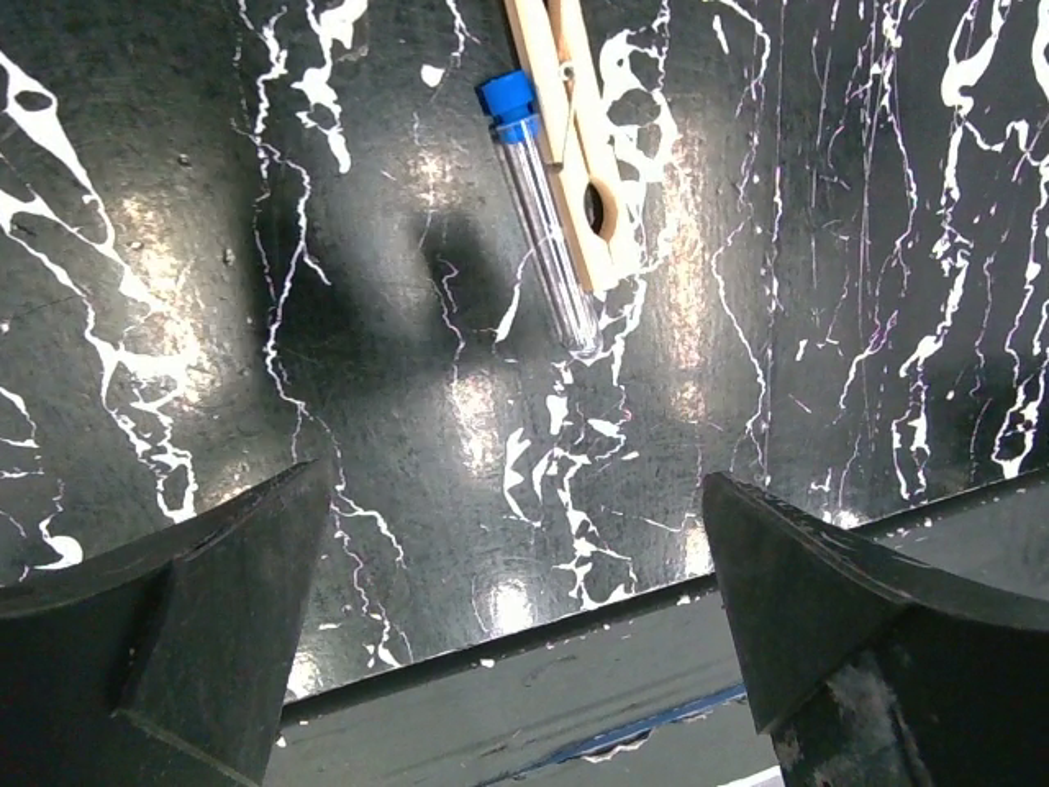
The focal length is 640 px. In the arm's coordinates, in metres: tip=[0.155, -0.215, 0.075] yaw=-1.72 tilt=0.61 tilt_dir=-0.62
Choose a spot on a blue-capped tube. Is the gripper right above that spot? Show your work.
Blue-capped tube: at (508, 97)
Going straight down, the gripper lands at: (459, 395)
Offset right in the image ≈ 0.013 m
Offset up in the image ≈ 0.089 m
Image right, in the arm's axes = (cos(yaw), sin(yaw)) = (cos(-1.72), sin(-1.72)) = (-0.149, -0.989)
Image up, in the arm's axes = (-sin(yaw), cos(yaw)) = (0.989, -0.149)
Move = offset right · image right + offset up · image up = 0.013 · (-0.149, -0.989) + 0.089 · (0.989, -0.149) = (0.086, -0.026) m
Target = tip + move = (0.155, -0.215) + (0.086, -0.026) = (0.241, -0.241) m
Length of the move = √(0.086² + (-0.026)²) = 0.090 m
Lined up (within 0.02 m)? 0.090 ≥ 0.02, so no
